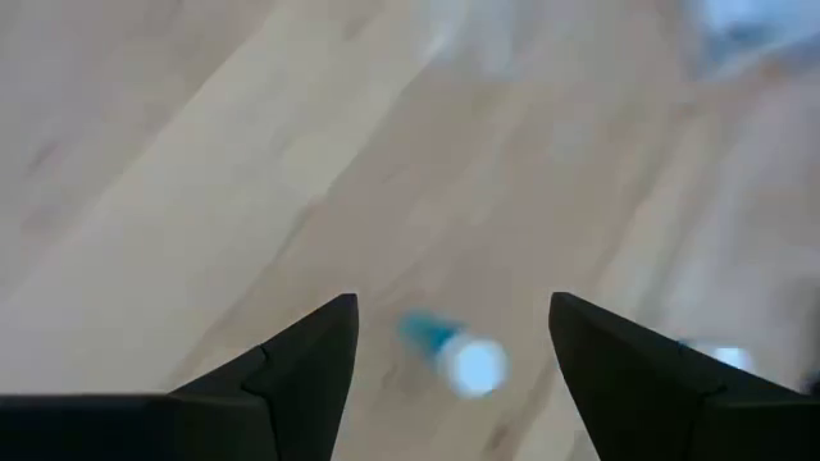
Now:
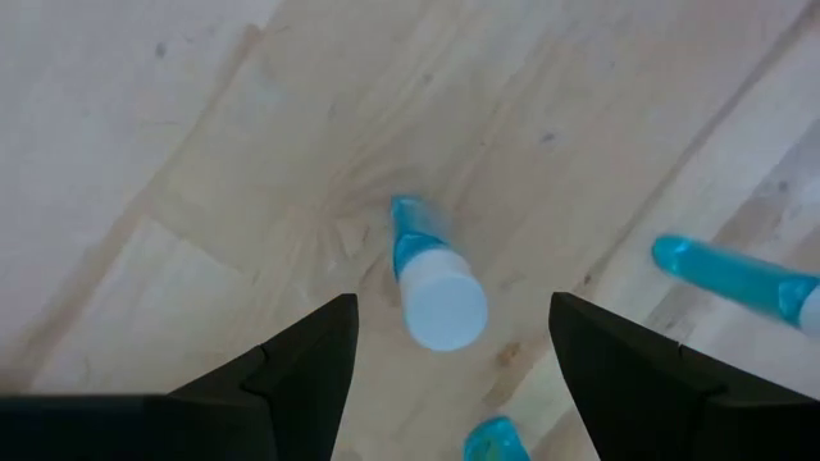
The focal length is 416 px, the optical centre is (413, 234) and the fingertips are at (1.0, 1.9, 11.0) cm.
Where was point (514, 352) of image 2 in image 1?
[504, 433]
